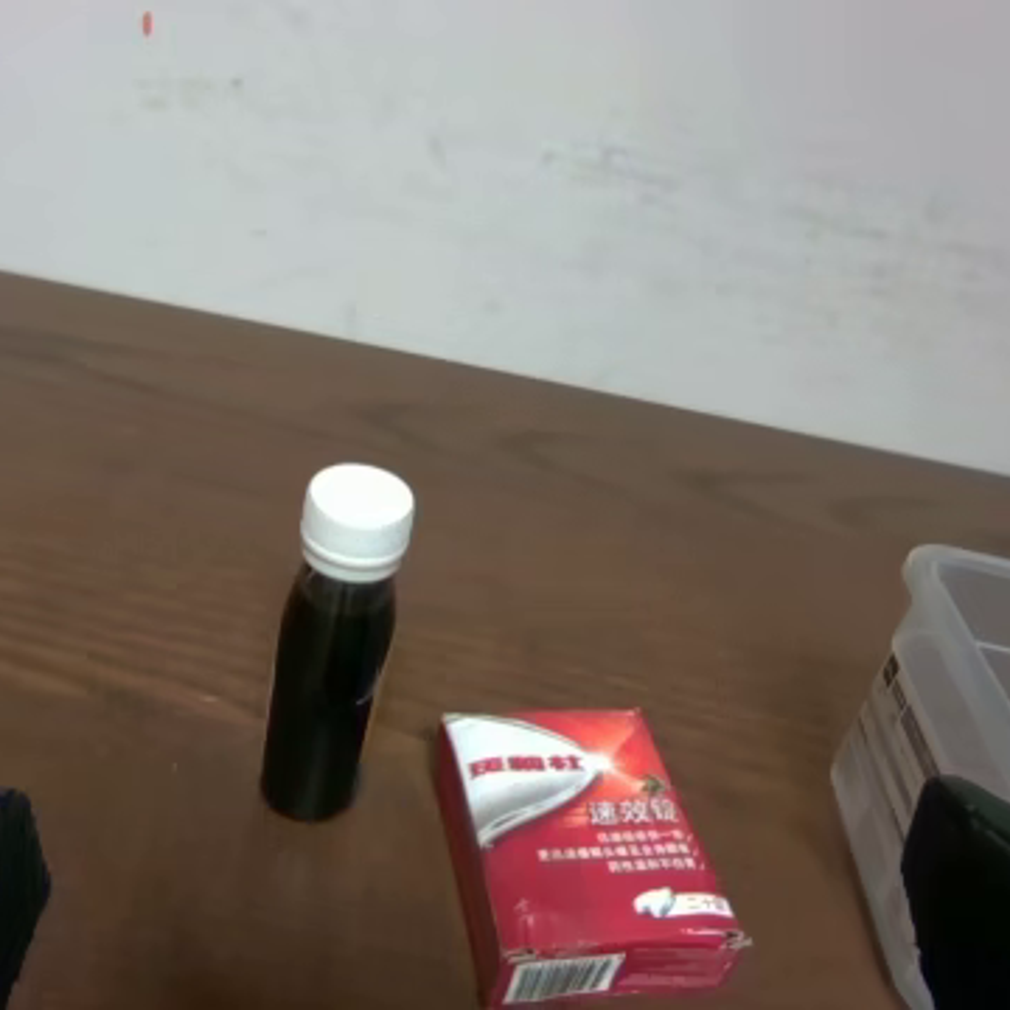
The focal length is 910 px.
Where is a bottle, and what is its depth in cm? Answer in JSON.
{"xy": [338, 629], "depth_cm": 25.0}
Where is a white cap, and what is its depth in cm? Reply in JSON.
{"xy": [363, 500], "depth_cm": 23.9}
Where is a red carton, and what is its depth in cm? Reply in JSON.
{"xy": [598, 913], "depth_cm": 24.4}
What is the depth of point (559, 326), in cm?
58.1
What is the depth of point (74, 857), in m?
0.265
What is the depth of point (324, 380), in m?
0.545
